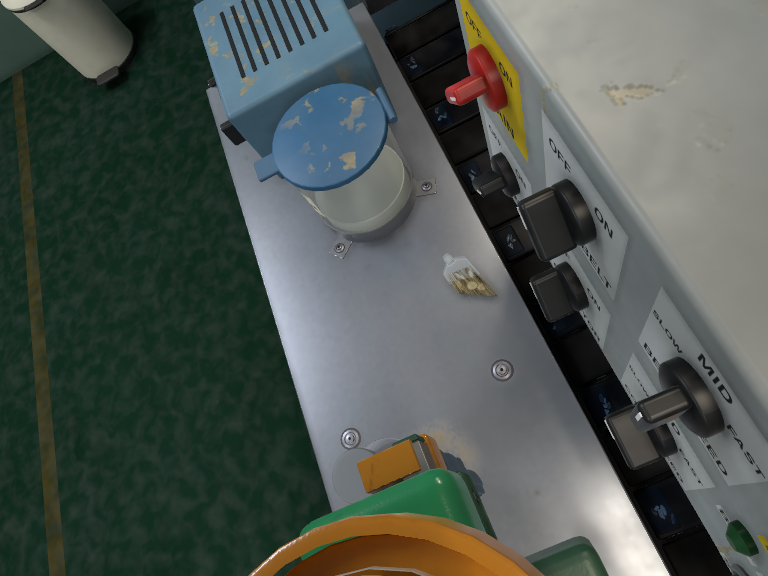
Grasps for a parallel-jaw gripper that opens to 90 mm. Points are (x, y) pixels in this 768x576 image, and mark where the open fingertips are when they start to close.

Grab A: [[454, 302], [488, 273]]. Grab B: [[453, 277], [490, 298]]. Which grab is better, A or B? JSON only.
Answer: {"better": "A", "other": "too_narrow"}

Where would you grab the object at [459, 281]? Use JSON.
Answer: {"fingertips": [[455, 304], [487, 266]]}

